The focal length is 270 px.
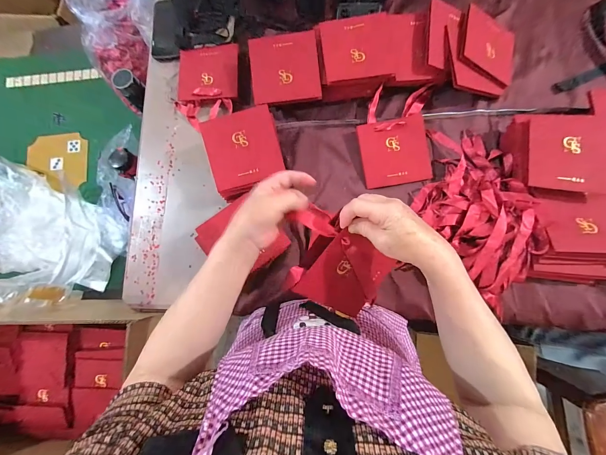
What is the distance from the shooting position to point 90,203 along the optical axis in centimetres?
91.4

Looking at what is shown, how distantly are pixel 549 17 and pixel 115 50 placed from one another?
1.121 meters

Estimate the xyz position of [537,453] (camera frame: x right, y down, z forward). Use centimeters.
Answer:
(20.1, 19.5, 23.3)

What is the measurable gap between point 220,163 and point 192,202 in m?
0.160

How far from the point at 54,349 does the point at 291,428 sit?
2.875 ft

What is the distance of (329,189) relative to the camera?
0.588 meters

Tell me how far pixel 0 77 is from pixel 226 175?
107.8cm

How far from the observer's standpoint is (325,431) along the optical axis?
207 mm

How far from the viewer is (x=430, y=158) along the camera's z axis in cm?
58.6

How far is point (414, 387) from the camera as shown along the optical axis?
25.2cm

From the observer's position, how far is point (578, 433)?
2.913ft

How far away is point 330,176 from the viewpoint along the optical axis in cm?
59.3

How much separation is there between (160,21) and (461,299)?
0.859 m

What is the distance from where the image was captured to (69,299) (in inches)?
28.03

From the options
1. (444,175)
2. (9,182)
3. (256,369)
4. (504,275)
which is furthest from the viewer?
(9,182)

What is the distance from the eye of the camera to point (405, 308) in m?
0.532

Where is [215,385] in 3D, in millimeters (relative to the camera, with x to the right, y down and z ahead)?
(-83, 150, 257)

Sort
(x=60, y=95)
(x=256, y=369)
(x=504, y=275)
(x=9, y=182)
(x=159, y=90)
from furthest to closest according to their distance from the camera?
(x=60, y=95) → (x=9, y=182) → (x=159, y=90) → (x=504, y=275) → (x=256, y=369)

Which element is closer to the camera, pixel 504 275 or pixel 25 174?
pixel 504 275

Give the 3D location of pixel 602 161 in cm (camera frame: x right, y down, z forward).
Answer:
(53.2, -11.7, 48.1)

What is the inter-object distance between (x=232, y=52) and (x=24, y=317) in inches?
29.50

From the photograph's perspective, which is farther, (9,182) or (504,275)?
(9,182)

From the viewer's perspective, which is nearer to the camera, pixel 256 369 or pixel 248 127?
pixel 256 369
